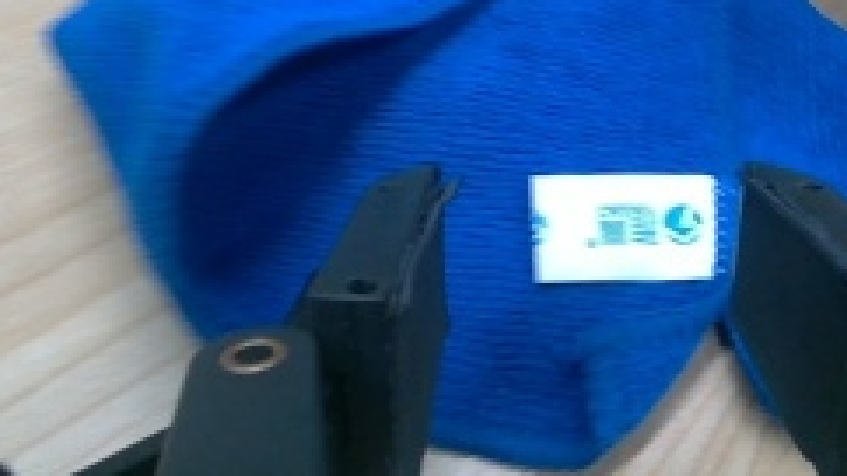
distance camera to the small white sewn-in label (centimeters): 14.1
the small white sewn-in label physical width (centimeters): 1.9
length estimate for the small white sewn-in label (centimeters): 3.5
